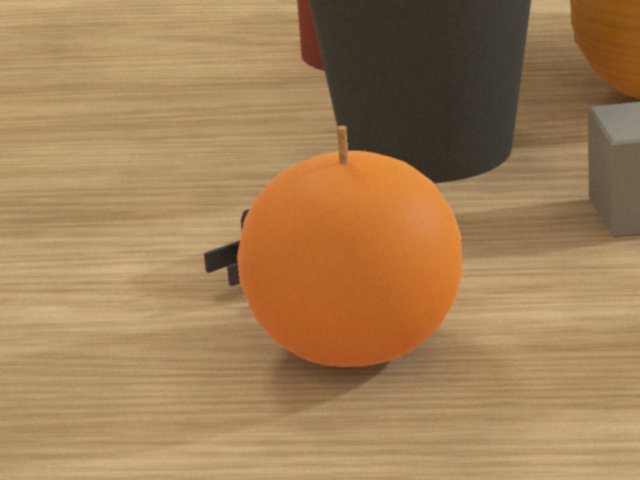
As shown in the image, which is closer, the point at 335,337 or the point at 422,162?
the point at 335,337

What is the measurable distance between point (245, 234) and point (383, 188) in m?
0.041

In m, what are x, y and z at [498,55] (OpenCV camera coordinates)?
(0.059, -0.061, 0.608)

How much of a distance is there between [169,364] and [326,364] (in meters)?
0.048

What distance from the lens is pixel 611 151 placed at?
563 mm

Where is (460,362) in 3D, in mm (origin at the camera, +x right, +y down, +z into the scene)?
(39, 34, 508)

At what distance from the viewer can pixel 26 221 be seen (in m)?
0.618

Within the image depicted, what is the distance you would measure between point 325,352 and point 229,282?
6.5 cm

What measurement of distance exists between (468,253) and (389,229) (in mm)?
97

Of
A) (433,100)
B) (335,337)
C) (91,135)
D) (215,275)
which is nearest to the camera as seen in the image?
(335,337)

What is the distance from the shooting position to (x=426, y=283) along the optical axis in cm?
48.5

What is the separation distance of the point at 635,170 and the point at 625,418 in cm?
11.4

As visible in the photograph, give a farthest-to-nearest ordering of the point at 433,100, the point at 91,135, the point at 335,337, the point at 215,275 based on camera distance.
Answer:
1. the point at 91,135
2. the point at 433,100
3. the point at 215,275
4. the point at 335,337

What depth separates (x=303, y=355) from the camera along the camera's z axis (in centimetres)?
49.8

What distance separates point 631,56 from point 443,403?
204mm

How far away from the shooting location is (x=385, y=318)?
0.482 meters

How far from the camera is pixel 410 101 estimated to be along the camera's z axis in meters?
0.608

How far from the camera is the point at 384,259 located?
0.478 meters

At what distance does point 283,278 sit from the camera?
483 millimetres

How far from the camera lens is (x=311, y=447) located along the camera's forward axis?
47.3cm

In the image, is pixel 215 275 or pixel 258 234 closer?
pixel 258 234

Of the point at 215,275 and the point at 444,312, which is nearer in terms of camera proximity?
the point at 444,312

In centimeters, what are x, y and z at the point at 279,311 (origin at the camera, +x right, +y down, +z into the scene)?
(-1.1, 1.9, 48.7)
